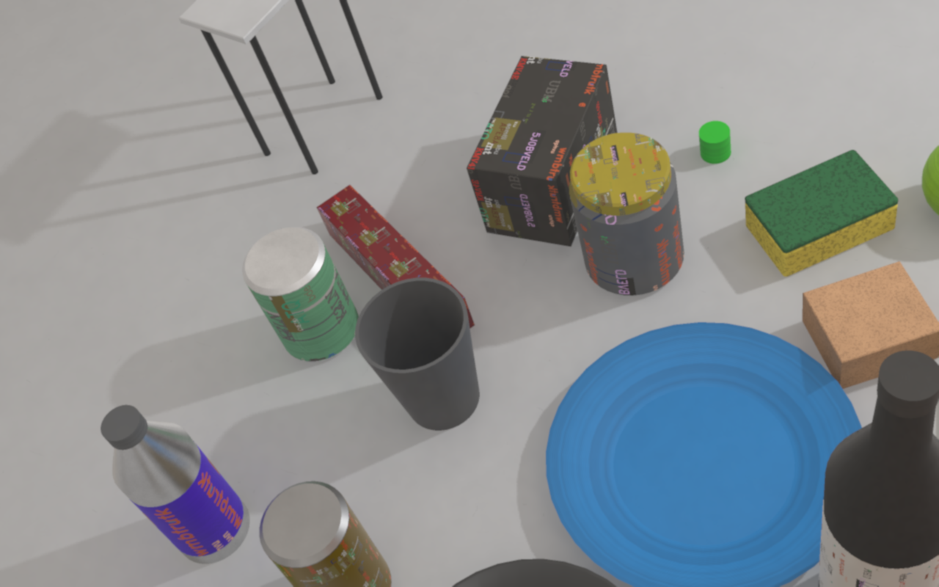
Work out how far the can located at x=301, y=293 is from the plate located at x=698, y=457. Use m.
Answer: 0.350 m
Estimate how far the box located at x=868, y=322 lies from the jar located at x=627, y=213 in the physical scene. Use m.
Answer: 0.206 m
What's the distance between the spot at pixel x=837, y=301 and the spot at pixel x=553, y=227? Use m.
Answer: 0.261 m
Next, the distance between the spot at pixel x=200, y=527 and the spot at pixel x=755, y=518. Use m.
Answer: 0.426 m
